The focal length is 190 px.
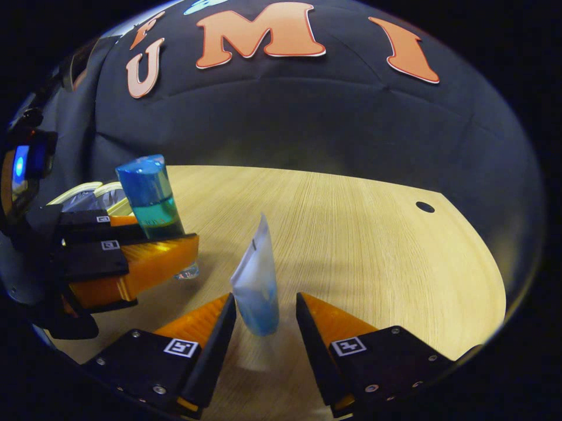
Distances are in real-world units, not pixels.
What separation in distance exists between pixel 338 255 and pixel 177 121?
63.4 centimetres

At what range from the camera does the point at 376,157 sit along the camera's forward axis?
0.434m

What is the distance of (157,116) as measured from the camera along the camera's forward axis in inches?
19.27

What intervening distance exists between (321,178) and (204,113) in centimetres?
40.4

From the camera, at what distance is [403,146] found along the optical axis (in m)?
0.386

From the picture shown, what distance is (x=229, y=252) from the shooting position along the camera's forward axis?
0.258 metres

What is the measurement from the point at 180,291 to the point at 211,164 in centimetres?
51.2

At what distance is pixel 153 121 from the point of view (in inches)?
19.89

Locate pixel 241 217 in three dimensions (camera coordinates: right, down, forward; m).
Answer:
(-0.072, 0.014, 0.339)

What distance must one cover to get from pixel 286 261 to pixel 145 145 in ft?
2.502

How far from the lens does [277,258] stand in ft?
0.823

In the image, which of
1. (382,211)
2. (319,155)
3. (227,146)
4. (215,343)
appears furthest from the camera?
(227,146)

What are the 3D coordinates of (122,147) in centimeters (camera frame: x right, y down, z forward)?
(-74.5, -36.1, 62.0)

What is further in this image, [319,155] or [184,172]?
[184,172]

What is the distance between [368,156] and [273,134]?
0.855 feet

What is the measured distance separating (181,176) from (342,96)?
0.532 metres

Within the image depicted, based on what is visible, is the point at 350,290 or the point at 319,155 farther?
the point at 319,155

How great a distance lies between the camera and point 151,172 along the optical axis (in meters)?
0.111

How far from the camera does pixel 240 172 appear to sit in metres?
0.538

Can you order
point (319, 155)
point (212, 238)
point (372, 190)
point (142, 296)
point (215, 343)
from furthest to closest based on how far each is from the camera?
point (319, 155) → point (372, 190) → point (212, 238) → point (142, 296) → point (215, 343)

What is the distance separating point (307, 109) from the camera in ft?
1.313

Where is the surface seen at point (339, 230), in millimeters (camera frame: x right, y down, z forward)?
(98, 37, 302)

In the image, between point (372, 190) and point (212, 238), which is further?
point (372, 190)
